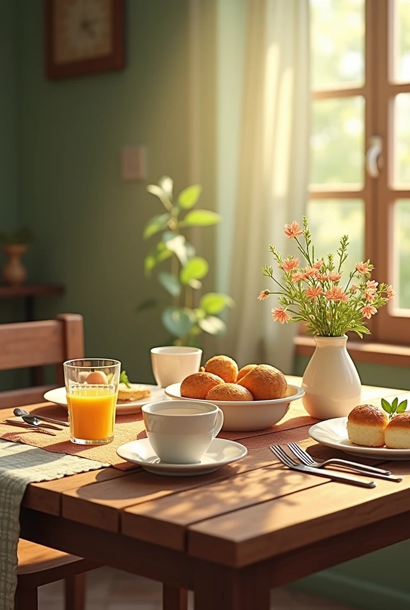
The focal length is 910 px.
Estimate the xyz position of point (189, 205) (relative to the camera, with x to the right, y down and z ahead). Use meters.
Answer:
(-0.05, -0.31, 2.86)

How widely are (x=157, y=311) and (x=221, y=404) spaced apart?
1.64m

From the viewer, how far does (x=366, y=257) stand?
2828 mm

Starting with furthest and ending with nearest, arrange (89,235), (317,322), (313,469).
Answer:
(89,235) → (317,322) → (313,469)

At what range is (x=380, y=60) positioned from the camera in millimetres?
2766

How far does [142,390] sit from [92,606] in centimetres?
127

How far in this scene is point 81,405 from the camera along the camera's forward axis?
1.46 metres

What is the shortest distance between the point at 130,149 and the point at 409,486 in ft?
7.10

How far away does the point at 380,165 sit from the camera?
2.79 m

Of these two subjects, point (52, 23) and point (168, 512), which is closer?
point (168, 512)

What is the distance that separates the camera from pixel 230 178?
2988 millimetres

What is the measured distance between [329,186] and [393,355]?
629mm

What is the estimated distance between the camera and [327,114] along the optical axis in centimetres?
295

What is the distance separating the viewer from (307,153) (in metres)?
2.80

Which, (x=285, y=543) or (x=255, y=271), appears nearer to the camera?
(x=285, y=543)

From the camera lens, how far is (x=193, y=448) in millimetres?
1274

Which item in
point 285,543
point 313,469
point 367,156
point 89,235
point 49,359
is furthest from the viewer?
point 89,235

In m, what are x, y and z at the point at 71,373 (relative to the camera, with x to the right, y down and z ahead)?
(-0.22, 0.11, 1.49)

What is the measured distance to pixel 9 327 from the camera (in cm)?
207

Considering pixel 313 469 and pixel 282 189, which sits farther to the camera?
pixel 282 189

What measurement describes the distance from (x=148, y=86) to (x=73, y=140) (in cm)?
40

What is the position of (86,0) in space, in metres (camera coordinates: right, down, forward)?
(-0.42, -1.08, 3.24)

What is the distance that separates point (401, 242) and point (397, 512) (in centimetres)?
169
